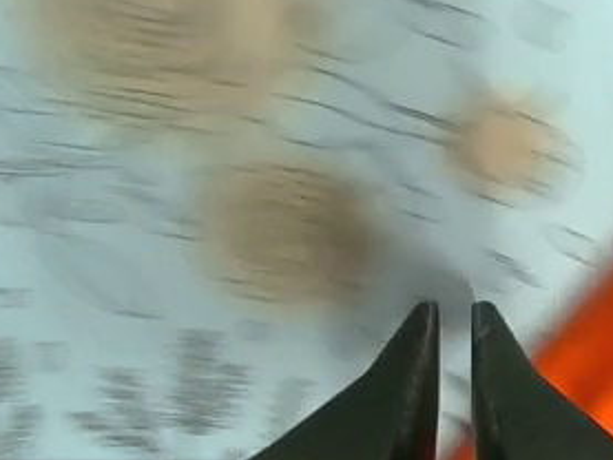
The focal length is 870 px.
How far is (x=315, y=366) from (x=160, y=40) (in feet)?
0.211

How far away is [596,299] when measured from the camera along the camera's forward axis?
0.483ft

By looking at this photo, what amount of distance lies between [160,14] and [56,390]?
2.96 inches

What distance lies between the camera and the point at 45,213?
14.5 centimetres

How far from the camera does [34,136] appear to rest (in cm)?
13.8

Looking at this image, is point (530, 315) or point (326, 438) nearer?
point (326, 438)

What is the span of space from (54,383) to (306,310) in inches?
1.89

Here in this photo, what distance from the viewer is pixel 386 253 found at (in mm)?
145

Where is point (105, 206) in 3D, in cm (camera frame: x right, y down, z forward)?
(-3.1, -0.4, 14.4)

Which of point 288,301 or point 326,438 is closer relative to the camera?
point 326,438

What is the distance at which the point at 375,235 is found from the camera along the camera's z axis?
0.143 metres

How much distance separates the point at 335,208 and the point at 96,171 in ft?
0.121

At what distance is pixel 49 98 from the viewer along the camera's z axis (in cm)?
13.4

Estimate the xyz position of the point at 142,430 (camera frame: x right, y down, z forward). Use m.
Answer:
(-0.030, 0.037, 0.170)

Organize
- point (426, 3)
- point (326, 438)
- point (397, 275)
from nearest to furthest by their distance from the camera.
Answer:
point (326, 438), point (426, 3), point (397, 275)

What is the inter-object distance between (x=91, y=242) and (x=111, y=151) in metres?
0.017

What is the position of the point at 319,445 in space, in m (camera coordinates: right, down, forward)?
(0.002, 0.021, 0.087)

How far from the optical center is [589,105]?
0.128 meters

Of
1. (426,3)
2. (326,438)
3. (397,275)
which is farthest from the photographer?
(397,275)

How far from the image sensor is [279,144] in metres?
0.136

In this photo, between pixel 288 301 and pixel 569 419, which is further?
pixel 288 301

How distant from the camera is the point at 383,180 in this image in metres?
0.137

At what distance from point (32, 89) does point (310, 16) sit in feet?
0.138
